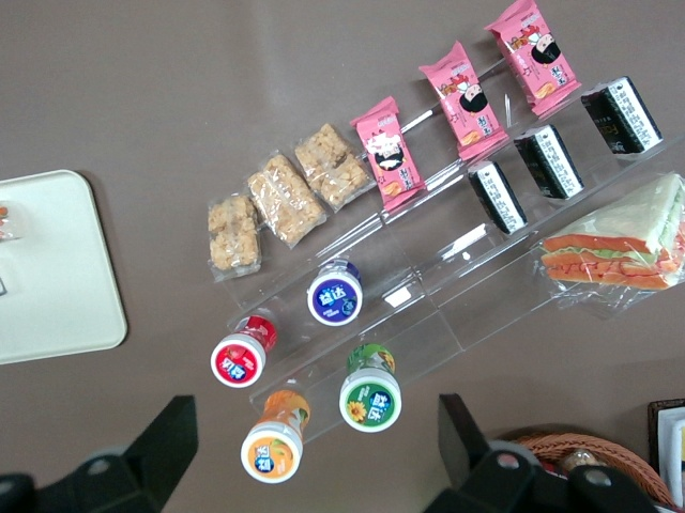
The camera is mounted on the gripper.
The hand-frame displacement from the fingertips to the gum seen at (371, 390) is 30 millimeters to the right, 90 millimeters down and 196 millimeters forward.
